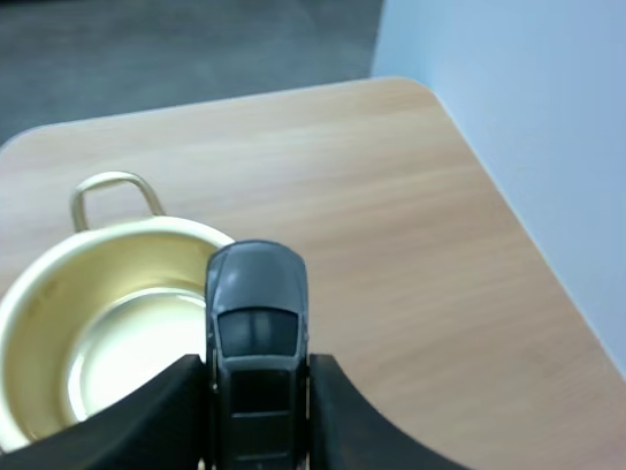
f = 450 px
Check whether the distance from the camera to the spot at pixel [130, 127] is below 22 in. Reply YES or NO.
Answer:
YES
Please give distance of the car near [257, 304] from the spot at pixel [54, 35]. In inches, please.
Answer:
75.2 in
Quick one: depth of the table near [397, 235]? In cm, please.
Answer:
39.5 cm
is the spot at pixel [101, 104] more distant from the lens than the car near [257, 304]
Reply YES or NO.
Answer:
YES
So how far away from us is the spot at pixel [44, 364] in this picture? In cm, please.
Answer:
27.8 cm
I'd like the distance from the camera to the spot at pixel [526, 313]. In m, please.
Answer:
0.363 m
